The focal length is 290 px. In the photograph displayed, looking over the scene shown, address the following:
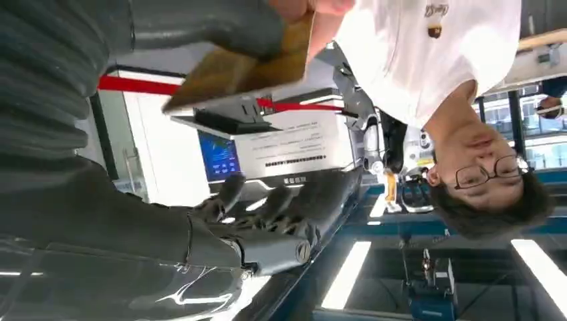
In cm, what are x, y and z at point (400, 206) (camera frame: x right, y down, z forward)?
(78.6, 29.6, 195.5)

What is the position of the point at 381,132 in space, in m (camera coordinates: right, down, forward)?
(0.601, -0.188, 1.785)

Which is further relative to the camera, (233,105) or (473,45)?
(233,105)

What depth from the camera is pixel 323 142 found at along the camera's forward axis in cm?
584.6

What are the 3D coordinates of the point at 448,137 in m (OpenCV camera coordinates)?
(0.372, -0.057, 0.648)

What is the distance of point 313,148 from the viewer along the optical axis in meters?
5.928

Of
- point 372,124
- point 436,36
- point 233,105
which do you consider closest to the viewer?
point 436,36

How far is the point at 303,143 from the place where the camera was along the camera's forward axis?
235.68 inches

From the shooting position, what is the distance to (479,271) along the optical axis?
2.963 metres

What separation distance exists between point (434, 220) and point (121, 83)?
3676 mm

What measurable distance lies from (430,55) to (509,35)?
8.74 inches

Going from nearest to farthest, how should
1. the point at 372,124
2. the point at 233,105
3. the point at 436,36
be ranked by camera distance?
the point at 436,36, the point at 233,105, the point at 372,124

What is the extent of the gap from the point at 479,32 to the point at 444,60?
0.303ft

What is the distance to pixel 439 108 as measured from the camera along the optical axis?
66.8cm

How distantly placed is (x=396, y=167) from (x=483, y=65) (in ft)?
3.970

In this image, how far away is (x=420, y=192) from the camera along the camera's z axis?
190.1 centimetres

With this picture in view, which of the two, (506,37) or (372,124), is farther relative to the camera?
(372,124)

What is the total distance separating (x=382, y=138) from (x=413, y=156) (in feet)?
0.725

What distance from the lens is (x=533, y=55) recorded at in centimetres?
212.9

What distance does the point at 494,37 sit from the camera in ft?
2.052

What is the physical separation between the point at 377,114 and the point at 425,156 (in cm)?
38.8

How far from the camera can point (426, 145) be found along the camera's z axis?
1.746 metres
